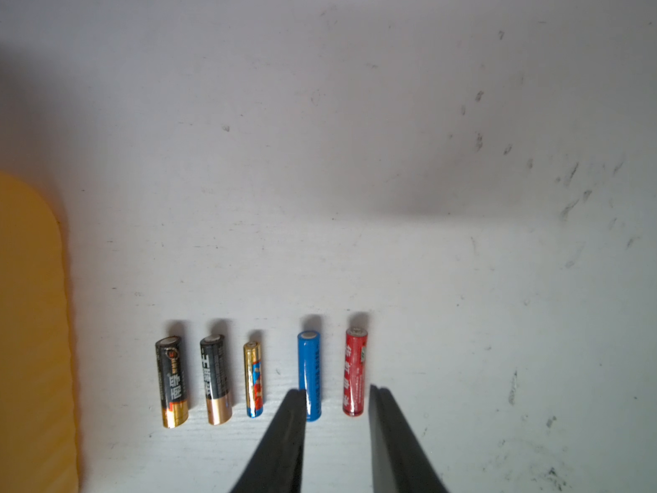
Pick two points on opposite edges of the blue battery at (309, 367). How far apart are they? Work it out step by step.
True size ≈ 5.1 cm
Edges: (309, 330), (310, 421)
Size in the image = √((310 − 309)² + (421 − 330)²) = 91 px
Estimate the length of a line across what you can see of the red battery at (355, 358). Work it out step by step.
True size ≈ 5.0 cm
Edges: (352, 416), (357, 327)
Size in the image = √((357 − 352)² + (416 − 327)²) = 89 px
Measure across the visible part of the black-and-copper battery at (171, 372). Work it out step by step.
True size ≈ 5.1 cm
Edges: (168, 337), (176, 426)
Size in the image = √((176 − 168)² + (426 − 337)²) = 89 px
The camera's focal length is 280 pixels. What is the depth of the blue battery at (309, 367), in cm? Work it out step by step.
Distance from the camera = focal length × true size ÷ size in the image = 280 × 5.1 ÷ 91 = 15.7 cm
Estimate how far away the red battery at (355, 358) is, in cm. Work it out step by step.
Distance from the camera = focal length × true size ÷ size in the image = 280 × 5.0 ÷ 89 = 15.7 cm
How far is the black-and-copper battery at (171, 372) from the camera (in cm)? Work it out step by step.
Distance from the camera = focal length × true size ÷ size in the image = 280 × 5.1 ÷ 89 = 16.0 cm
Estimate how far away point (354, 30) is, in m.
0.161
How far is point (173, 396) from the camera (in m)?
0.167
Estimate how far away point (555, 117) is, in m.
0.165
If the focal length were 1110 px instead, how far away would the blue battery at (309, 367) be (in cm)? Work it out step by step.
Distance from the camera = focal length × true size ÷ size in the image = 1110 × 5.1 ÷ 91 = 62.2 cm
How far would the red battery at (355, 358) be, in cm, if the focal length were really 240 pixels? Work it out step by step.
Distance from the camera = focal length × true size ÷ size in the image = 240 × 5.0 ÷ 89 = 13.5 cm
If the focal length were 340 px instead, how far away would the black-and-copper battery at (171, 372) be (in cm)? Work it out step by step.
Distance from the camera = focal length × true size ÷ size in the image = 340 × 5.1 ÷ 89 = 19.5 cm
